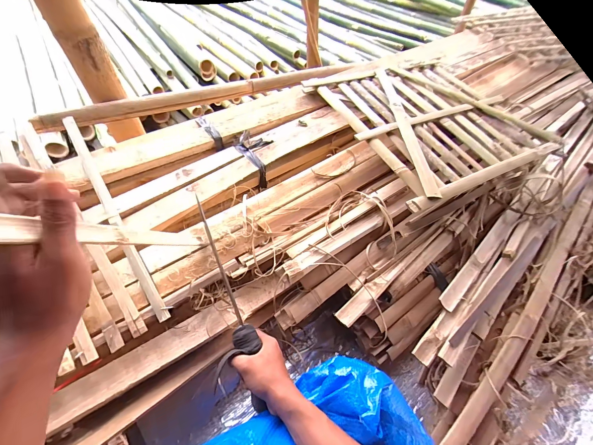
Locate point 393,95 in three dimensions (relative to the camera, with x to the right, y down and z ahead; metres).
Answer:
(0.258, -0.337, 0.743)

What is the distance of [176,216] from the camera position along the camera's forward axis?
1.853 ft

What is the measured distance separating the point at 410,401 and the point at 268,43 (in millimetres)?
1930

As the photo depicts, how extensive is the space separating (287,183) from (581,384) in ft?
2.302

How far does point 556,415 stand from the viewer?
1.682 feet

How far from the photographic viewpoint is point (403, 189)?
0.653m

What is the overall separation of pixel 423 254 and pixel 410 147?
0.245 meters

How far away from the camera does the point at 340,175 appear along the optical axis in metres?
0.652

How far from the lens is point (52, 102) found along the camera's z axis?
1494 millimetres

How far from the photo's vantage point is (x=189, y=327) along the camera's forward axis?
49.4cm

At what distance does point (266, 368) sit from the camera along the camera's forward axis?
1.344 ft

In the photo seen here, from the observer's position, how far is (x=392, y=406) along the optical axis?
0.387 meters

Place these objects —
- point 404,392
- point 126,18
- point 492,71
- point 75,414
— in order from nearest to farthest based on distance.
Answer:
point 75,414 → point 404,392 → point 492,71 → point 126,18

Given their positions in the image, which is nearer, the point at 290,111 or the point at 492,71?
the point at 290,111

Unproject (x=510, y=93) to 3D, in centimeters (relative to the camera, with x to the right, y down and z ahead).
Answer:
(65.1, -39.2, 85.1)

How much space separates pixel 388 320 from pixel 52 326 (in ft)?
1.695

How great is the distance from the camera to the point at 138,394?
0.463 meters

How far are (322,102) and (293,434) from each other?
74.7 centimetres

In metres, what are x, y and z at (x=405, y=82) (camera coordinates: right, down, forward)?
(0.326, -0.418, 0.833)

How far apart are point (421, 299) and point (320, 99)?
1.896ft

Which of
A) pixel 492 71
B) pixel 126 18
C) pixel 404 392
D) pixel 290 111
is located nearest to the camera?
pixel 404 392

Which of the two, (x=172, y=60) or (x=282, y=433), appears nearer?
(x=282, y=433)

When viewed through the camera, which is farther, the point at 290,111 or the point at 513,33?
the point at 513,33
